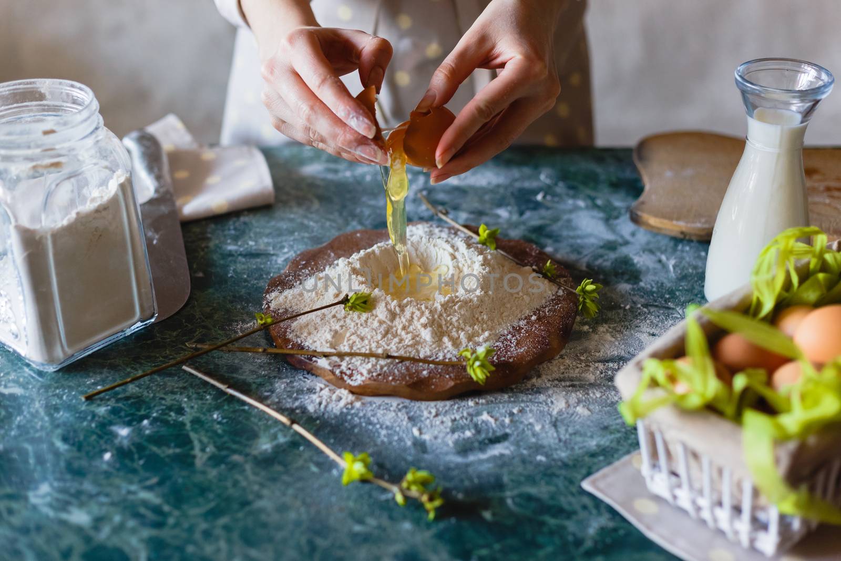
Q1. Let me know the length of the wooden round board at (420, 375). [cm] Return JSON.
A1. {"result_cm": 23.3}

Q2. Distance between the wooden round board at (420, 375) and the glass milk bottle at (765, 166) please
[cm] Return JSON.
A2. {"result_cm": 30.8}

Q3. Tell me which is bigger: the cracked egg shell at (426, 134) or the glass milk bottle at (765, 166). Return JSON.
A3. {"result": "glass milk bottle"}

